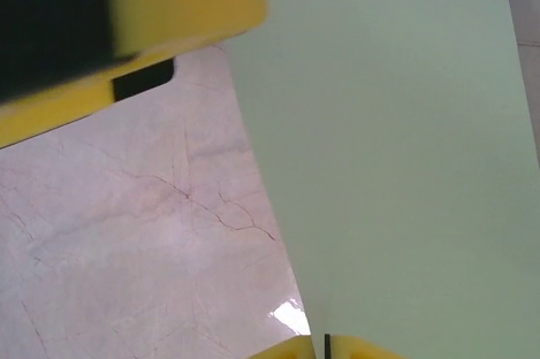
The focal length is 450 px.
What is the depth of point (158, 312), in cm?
21.8
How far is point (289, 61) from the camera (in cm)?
18.5
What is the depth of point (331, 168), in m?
0.175
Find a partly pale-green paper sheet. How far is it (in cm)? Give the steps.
Location: (378, 79)
Edge pixels: (273, 207), (536, 159)
Apparent span = sqrt((536 - 273)^2 + (207 - 159)^2) = 267 px
Actual span ≈ 10.1 cm
Depth = focal length * actual span / apparent span = 450 * 10.1 / 267 = 17.0 cm
